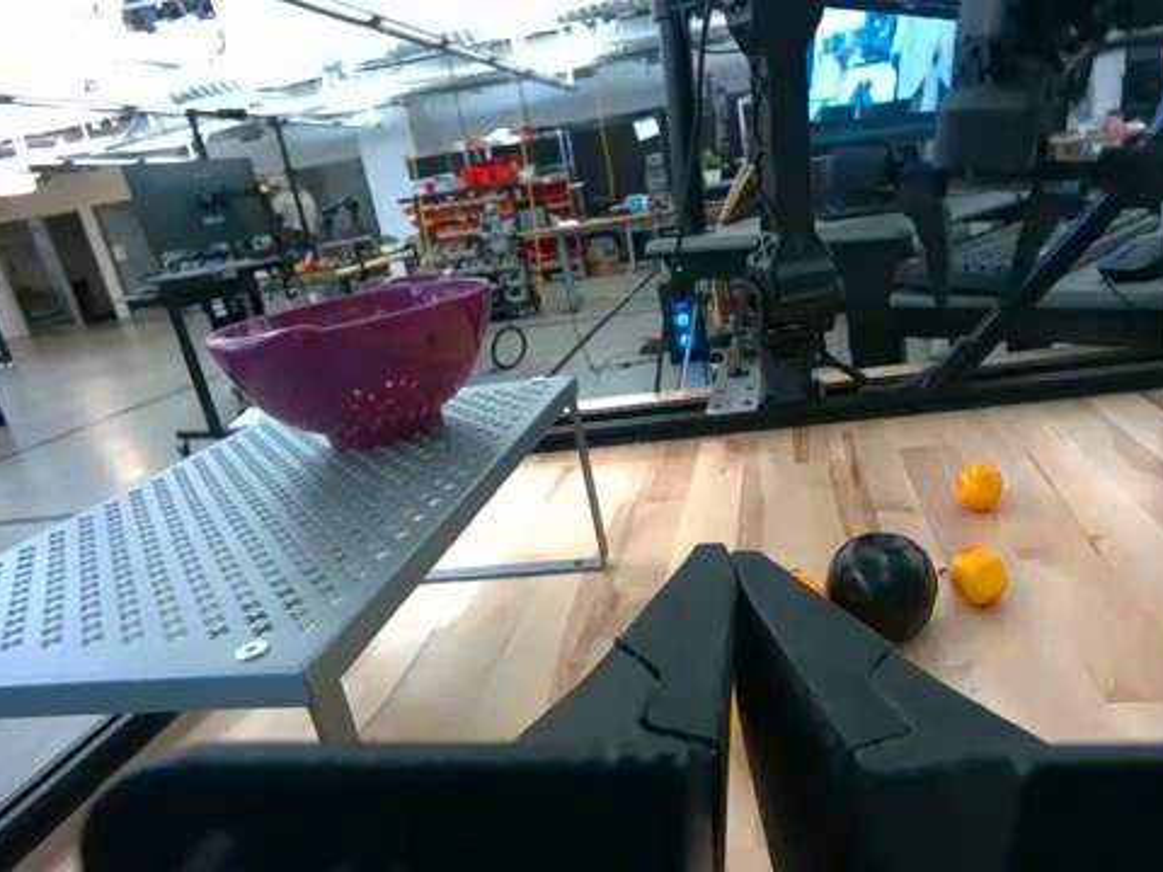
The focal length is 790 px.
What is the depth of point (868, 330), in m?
0.90
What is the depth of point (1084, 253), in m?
0.72
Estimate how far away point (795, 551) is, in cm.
52.0
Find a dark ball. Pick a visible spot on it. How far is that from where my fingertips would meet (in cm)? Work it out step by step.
Where the fingertips would meet: pixel (731, 580), depth ≈ 11.0 cm
Dark ball: pixel (880, 584), depth ≈ 40.2 cm
Forward = object depth - fingertip depth = 40.2 - 11.0 = 29.2 cm
Right of the fingertips ≈ 10.4 cm
Down from the fingertips ≈ 5.3 cm
Total distance = √(forward² + right² + down²) = √(29.2² + 10.4² + 5.3²) = 31.4 cm
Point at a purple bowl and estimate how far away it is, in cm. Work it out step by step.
Location: (352, 364)
Opposite edges: (252, 399), (483, 335)
Apparent size = √((483 - 252)² + (399 - 335)²) = 240 px
Real size ≈ 12.2 cm
Distance = focal length × real size / apparent size = 790 × 12.2 / 240 = 40.2 cm
